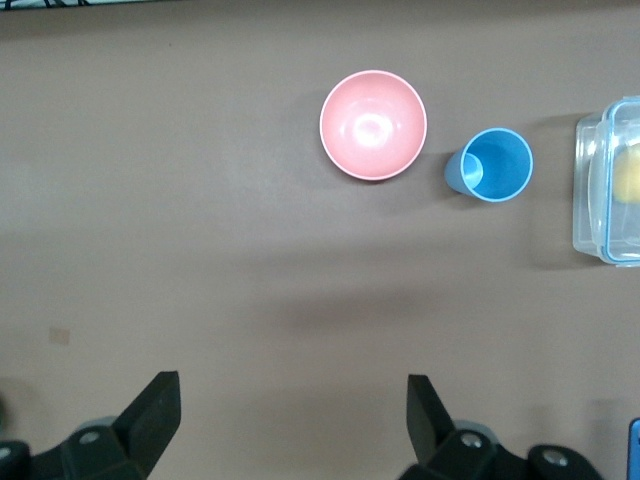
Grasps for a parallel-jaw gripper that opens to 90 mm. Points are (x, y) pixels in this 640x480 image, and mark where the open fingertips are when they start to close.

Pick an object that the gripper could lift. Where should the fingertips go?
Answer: [[460, 138], [471, 203]]

